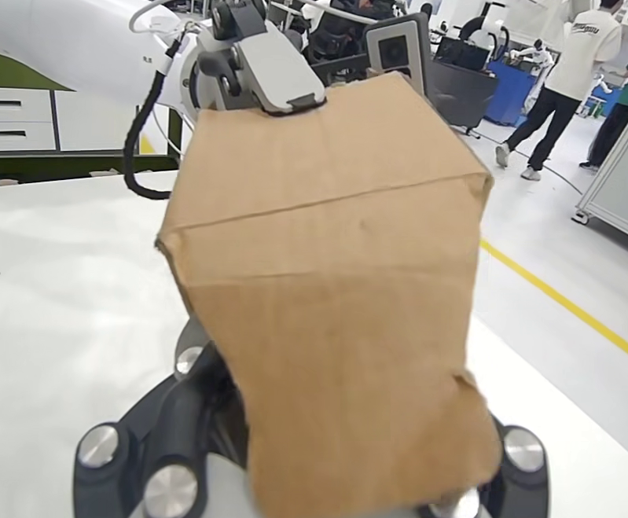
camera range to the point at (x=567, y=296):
1.95 metres
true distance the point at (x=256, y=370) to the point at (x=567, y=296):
2.32 metres
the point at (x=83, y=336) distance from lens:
0.39 metres
